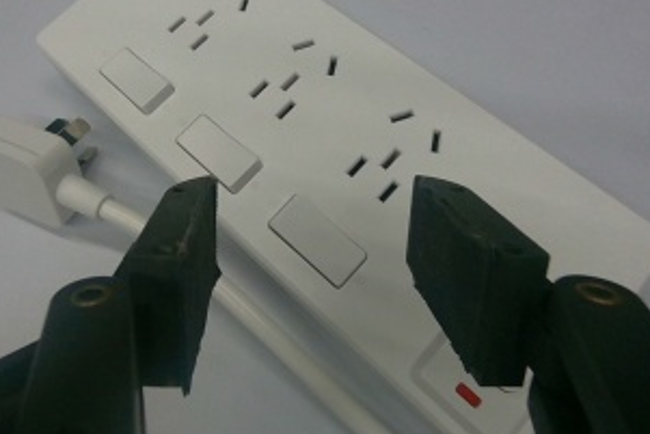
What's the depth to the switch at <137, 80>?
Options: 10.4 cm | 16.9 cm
16.9 cm
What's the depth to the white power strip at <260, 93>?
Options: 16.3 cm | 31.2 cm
16.3 cm
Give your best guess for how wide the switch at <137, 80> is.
1.3 cm
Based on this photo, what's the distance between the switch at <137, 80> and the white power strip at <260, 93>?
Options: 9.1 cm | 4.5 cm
4.5 cm
